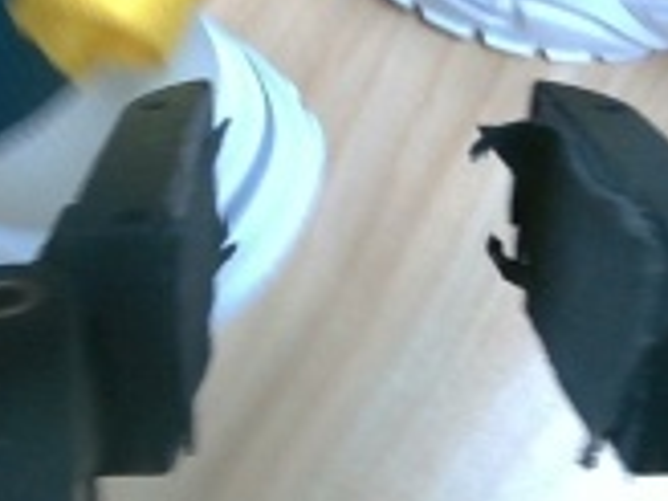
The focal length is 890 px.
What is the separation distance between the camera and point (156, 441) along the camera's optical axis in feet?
0.28

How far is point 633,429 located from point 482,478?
0.417ft

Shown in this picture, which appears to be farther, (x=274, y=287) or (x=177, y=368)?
(x=274, y=287)

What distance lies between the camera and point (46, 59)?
0.444ft

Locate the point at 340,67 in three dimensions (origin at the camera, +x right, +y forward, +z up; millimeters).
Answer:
(2, 246, 52)

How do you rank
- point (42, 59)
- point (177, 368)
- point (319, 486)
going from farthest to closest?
point (319, 486)
point (42, 59)
point (177, 368)

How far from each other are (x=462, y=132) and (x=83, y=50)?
0.13 meters

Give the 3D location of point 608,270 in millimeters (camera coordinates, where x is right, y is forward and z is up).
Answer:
(27, 87, -2)

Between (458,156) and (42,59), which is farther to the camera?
(458,156)

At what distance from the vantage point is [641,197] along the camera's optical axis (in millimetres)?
84

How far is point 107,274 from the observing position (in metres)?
0.08

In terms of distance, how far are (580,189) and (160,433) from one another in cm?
4.8

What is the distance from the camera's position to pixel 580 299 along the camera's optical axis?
94 millimetres

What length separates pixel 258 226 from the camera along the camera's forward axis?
0.641 feet

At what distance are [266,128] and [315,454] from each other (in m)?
0.08

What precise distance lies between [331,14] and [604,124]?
0.16m

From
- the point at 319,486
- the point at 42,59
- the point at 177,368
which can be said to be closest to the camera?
the point at 177,368

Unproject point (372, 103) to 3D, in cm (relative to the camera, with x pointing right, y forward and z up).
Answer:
(1.0, 24.2, 4.1)

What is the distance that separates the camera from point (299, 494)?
0.21m

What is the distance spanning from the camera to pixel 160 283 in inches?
3.14

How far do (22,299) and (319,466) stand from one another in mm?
146

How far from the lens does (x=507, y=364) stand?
0.22 metres

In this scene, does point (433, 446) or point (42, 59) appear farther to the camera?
point (433, 446)
